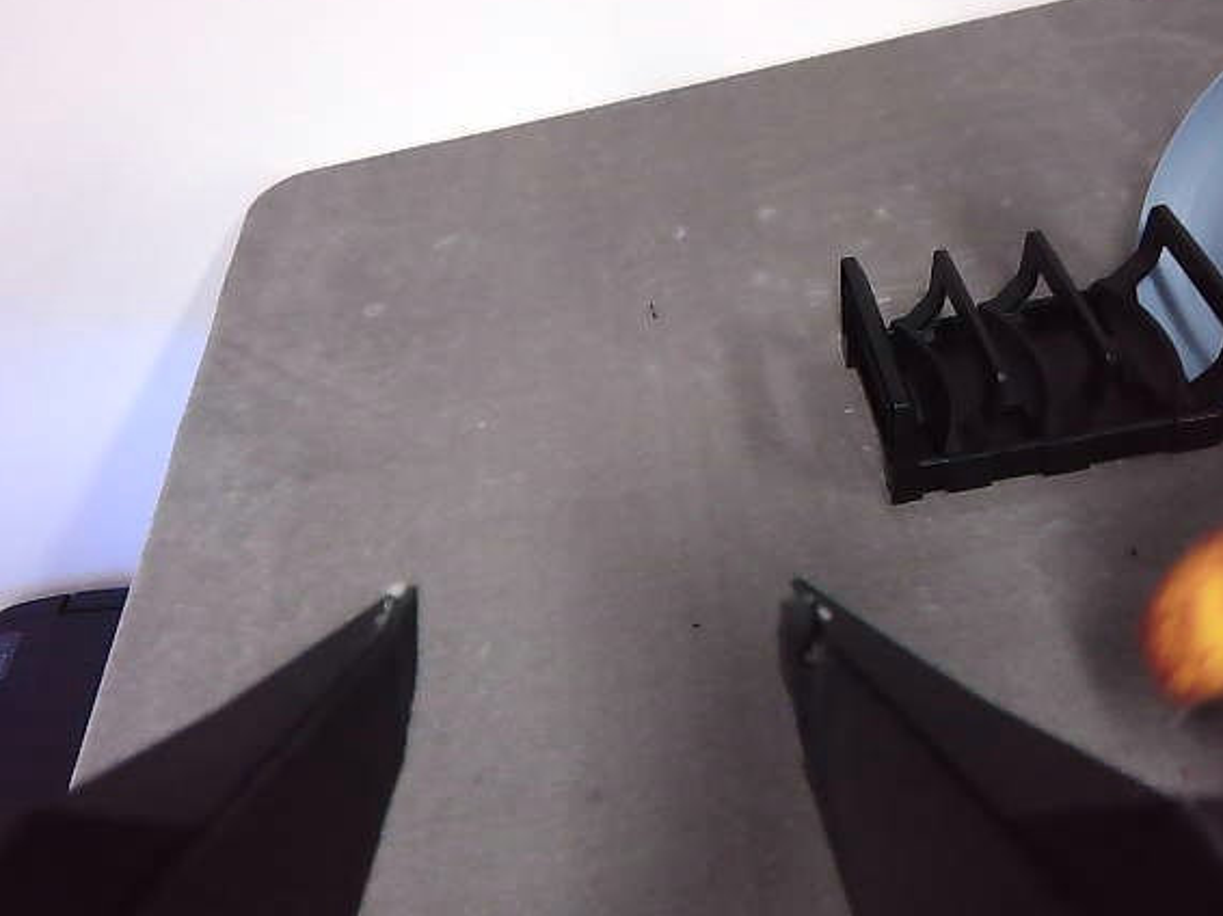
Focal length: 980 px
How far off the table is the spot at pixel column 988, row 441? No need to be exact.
2 cm
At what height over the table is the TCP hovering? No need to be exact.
34 cm
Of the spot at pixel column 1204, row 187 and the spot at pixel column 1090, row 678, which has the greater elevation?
the spot at pixel column 1204, row 187
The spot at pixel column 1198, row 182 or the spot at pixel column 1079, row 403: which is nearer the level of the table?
the spot at pixel column 1079, row 403
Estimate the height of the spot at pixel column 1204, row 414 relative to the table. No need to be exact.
2 cm
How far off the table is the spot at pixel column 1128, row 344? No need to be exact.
2 cm
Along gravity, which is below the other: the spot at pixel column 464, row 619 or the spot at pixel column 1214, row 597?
the spot at pixel column 464, row 619
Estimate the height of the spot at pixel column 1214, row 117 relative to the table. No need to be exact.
10 cm
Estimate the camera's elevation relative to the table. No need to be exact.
45 cm
